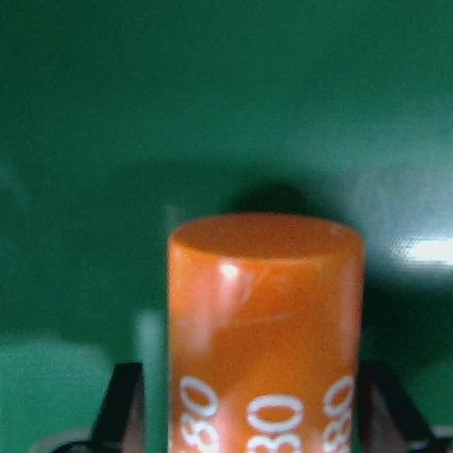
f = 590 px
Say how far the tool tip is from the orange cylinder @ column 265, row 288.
It's 0.05 m.
